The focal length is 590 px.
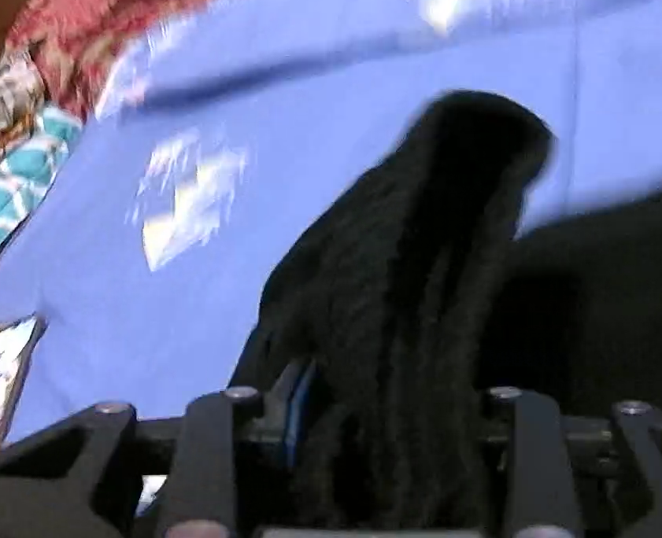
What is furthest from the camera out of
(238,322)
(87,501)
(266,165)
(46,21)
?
(46,21)

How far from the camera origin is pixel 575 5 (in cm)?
36.3

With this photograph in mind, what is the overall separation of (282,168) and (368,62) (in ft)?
0.465

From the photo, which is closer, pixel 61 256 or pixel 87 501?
pixel 87 501

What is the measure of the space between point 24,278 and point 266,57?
34.1 centimetres

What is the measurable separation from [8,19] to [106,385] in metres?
1.009

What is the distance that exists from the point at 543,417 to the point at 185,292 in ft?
1.023

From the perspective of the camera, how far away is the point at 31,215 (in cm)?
70.8

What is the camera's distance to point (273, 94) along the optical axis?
537 millimetres

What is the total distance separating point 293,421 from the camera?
97 mm

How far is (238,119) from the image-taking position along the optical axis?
21.15 inches

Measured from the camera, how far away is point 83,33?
86.2 cm

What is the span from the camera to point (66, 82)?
84.7 centimetres

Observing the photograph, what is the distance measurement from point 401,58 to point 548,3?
0.133 m

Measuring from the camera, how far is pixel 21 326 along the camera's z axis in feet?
1.498

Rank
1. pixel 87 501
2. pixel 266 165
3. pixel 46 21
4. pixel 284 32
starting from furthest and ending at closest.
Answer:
1. pixel 46 21
2. pixel 284 32
3. pixel 266 165
4. pixel 87 501

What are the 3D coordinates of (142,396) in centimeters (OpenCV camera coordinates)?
(-11.0, 7.5, 31.7)

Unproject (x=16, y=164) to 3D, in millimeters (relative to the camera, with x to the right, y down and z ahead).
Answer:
(-482, -149, 773)

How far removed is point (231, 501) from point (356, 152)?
340 mm

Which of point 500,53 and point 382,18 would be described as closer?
point 500,53

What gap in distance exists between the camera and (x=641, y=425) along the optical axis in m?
0.078

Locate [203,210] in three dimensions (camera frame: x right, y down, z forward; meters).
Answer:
(-0.098, -0.044, 0.435)

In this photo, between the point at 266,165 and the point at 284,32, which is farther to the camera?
the point at 284,32
